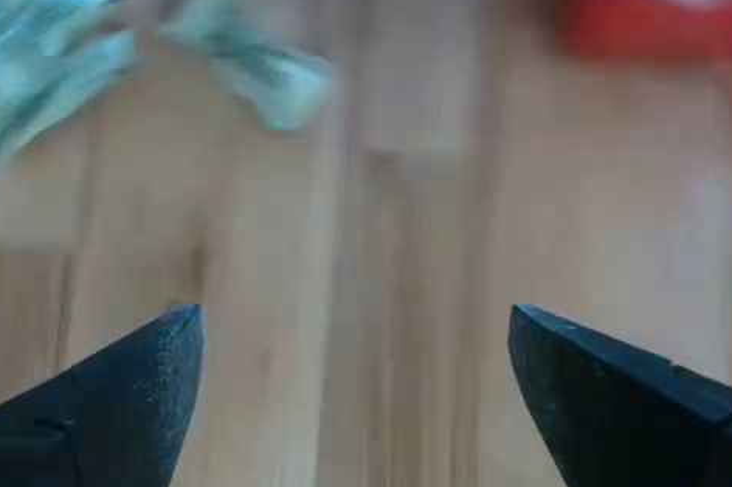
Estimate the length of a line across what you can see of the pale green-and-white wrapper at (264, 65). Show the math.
True span ≈ 6.4 cm
Endpoints: (191, 1), (317, 111)
Span in pixels = √((317 − 191)² + (111 − 1)²) = 167 px
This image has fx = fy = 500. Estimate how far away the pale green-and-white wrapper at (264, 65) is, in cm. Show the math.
Depth = focal length × true span / span in pixels = 500 × 6.4 / 167 = 19.2 cm
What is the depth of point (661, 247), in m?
0.169
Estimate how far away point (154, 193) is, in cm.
18.1
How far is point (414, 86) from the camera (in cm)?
18.2
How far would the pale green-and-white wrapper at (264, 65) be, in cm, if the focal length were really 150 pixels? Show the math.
Depth = focal length × true span / span in pixels = 150 × 6.4 / 167 = 5.7 cm
